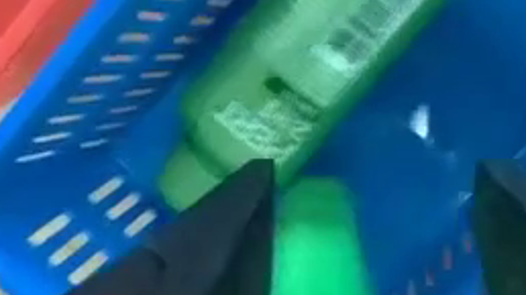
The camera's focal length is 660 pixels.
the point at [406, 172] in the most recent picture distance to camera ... 7.5 inches
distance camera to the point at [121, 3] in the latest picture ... 5.6 inches
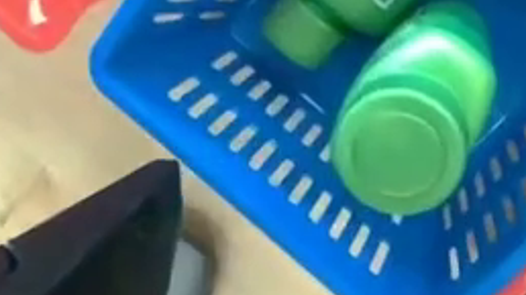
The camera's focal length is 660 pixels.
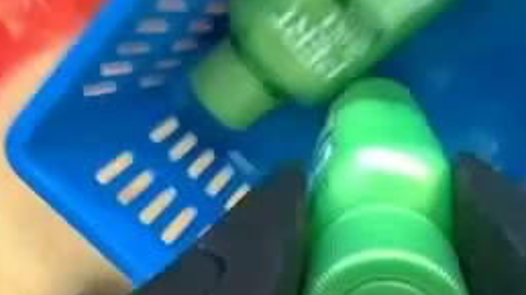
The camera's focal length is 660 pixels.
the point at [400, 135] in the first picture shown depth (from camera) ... 7.4 inches
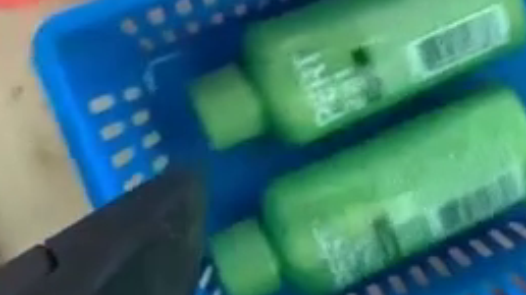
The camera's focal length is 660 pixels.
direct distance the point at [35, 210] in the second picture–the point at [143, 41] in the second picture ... 4.5 inches
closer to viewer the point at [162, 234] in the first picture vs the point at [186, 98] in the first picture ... the point at [162, 234] in the first picture
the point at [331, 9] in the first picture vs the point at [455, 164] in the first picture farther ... the point at [455, 164] in the first picture
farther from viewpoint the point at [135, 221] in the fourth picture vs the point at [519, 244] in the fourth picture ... the point at [519, 244] in the fourth picture
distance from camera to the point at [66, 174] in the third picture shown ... 6.1 inches
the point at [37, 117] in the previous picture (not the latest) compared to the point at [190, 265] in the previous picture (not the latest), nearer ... the point at [190, 265] in the previous picture (not the latest)
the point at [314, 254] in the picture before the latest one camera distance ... 3.4 inches
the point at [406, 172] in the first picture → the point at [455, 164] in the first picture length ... 0.6 inches
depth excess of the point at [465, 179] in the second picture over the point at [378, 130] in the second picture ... 3.5 inches
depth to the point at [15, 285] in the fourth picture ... 2.7 inches
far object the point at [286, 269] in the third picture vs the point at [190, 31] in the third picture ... the point at [190, 31] in the third picture
